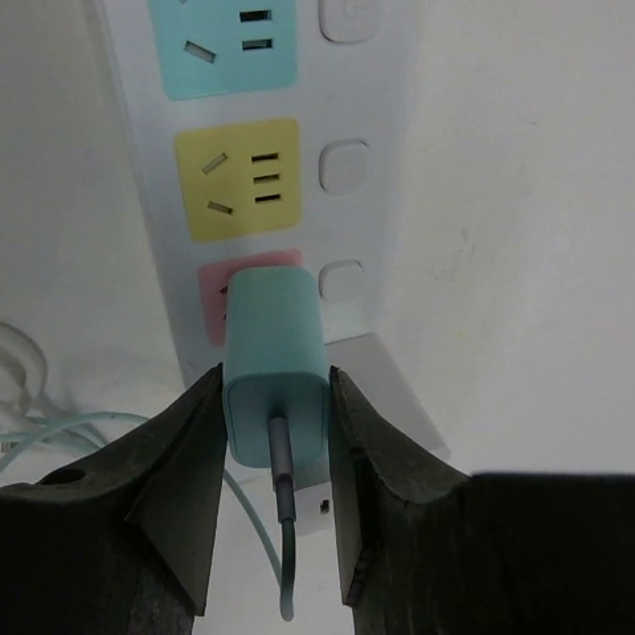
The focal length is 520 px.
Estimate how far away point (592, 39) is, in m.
0.181
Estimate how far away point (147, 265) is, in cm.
18.8
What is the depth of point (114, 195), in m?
0.169
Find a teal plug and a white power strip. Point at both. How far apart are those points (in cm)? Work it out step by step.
Teal plug: pixel (275, 356), depth ~ 13.4 cm
White power strip: pixel (345, 99), depth ~ 15.2 cm
Gap in the image plane ~ 7.6 cm
Depth gap = 15.2 - 13.4 = 1.8 cm
Total distance = sqrt(gap in the image plane**2 + depth gap**2) = sqrt(7.6**2 + 1.8**2) = 7.8 cm
